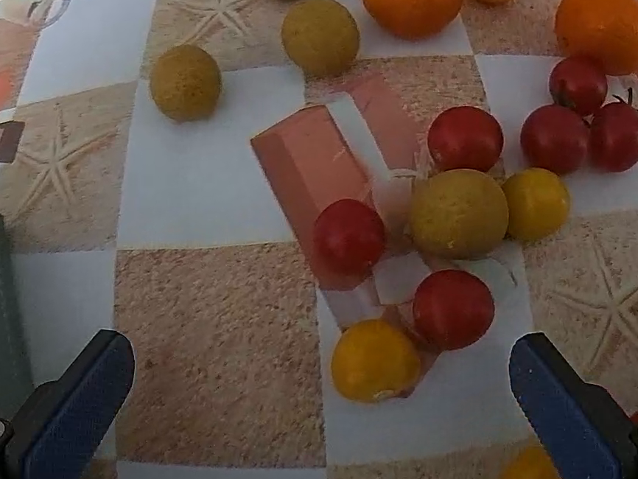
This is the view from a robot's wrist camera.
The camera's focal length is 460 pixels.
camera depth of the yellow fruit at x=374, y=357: 105mm
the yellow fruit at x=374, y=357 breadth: 22mm
